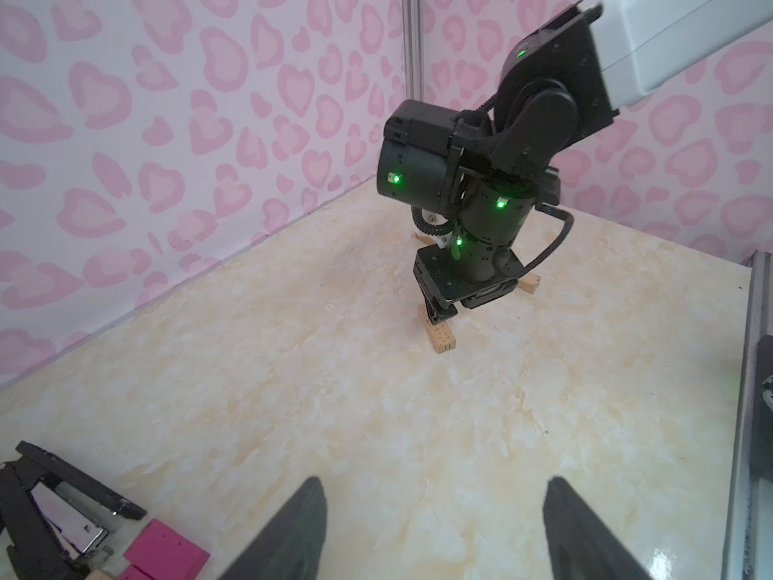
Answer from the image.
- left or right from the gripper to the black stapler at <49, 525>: Left
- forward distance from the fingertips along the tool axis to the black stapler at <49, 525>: 11 cm
